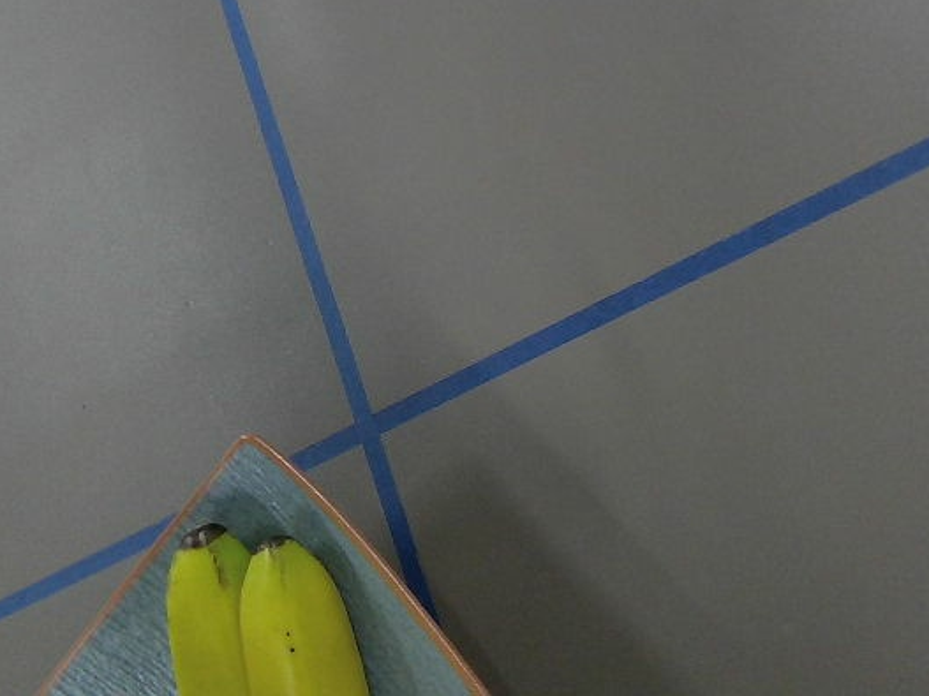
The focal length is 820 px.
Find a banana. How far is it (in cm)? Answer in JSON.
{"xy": [298, 642], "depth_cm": 29.6}
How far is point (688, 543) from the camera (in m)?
0.32
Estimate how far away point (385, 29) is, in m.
0.41
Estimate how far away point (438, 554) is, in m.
0.36
